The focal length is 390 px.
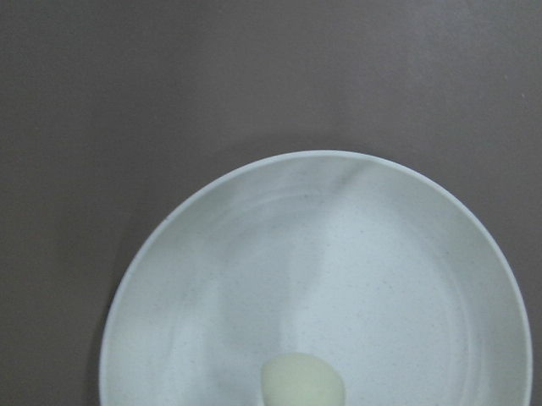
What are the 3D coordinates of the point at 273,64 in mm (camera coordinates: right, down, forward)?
(1, -76, 213)

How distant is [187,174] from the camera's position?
0.674 feet

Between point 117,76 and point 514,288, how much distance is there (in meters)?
0.229

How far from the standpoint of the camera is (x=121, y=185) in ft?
0.664

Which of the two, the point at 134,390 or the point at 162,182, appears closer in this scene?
the point at 134,390

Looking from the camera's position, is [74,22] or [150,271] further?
[74,22]

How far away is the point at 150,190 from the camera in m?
0.203

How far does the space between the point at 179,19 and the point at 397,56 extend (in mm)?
121

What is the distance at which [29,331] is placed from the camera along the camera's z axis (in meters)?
0.194

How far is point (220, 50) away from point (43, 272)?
0.146 metres

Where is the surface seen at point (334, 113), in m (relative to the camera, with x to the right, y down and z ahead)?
(0.034, -0.050, 0.213)

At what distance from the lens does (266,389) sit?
7.76 inches

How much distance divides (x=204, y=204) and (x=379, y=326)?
4.32 inches

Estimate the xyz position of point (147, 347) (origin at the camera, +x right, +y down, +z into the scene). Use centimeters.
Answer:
(-5.7, 6.6, 18.3)

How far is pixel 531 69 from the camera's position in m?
0.223

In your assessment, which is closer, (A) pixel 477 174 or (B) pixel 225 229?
(B) pixel 225 229

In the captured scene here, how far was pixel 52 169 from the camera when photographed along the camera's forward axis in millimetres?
199

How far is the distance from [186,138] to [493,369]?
197 millimetres

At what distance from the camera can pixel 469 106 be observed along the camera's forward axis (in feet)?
0.719

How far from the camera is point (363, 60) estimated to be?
217mm

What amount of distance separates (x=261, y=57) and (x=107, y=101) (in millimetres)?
84
